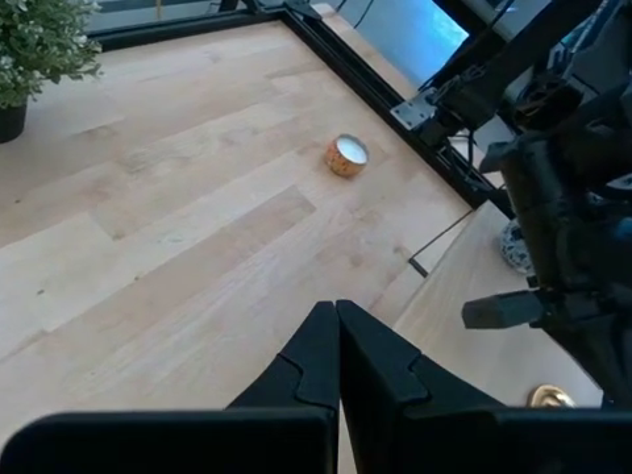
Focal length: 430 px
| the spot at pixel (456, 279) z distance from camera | 418mm |
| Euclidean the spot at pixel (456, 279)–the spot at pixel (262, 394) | 384mm |
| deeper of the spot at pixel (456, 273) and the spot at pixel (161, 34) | The spot at pixel (161, 34) |
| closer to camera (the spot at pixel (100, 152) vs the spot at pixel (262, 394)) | The spot at pixel (262, 394) |
